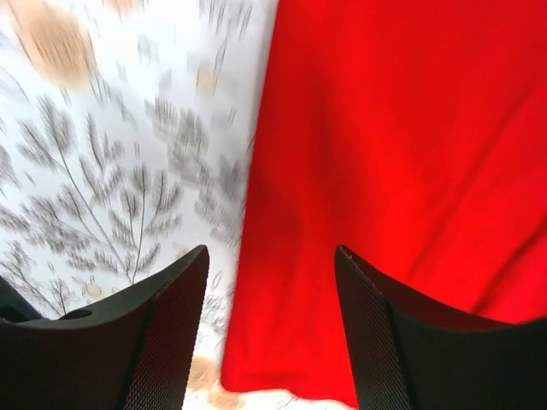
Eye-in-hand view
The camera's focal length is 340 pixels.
> Camera-to-surface at (163, 102) range? A rough figure will do.
The depth is 15cm.
> Camera-to-surface at (131, 257) range? A rough figure will do.
The depth is 19cm.
> Camera-to-surface at (158, 377) range? A rough figure will do.
The depth is 8cm.
